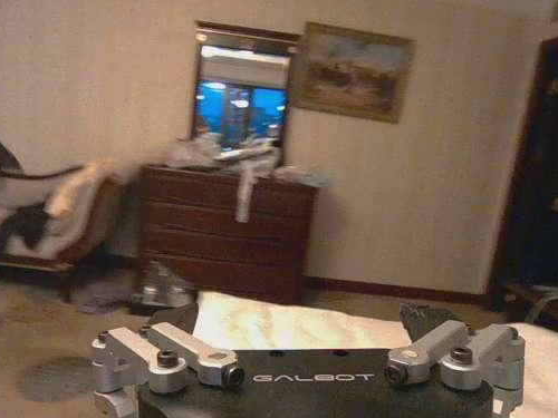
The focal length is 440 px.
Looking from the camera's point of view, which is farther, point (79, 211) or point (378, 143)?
point (378, 143)

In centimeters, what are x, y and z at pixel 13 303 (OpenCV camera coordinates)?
(-161.4, 57.8, 264.2)

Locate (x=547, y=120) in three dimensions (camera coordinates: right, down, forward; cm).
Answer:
(201.9, -66.4, 329.8)

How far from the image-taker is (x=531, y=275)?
10.703 ft

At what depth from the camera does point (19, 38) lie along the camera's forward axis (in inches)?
124.86

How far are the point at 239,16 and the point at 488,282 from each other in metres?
2.899

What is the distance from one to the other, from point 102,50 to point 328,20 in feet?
5.537

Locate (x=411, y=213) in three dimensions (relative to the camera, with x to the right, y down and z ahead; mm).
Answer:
(1074, 36, 3581)

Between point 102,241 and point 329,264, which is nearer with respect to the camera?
point 102,241

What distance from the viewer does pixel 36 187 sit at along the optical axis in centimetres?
326.4

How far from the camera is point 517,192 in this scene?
341.3 cm

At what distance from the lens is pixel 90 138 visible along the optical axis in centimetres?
332.6

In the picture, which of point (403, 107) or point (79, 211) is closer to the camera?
point (79, 211)

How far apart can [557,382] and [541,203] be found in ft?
7.775

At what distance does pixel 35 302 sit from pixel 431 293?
298.2cm

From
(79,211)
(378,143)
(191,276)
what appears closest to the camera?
(79,211)

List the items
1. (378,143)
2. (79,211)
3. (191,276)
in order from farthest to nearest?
(378,143)
(191,276)
(79,211)

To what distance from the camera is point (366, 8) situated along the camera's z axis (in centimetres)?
325.5

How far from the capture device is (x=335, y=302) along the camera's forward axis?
3.416 metres

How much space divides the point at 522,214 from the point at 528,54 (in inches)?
49.00

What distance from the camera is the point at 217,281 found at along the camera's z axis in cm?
305.9

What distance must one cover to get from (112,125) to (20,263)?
1212 millimetres

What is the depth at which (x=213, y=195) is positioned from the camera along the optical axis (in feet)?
9.639
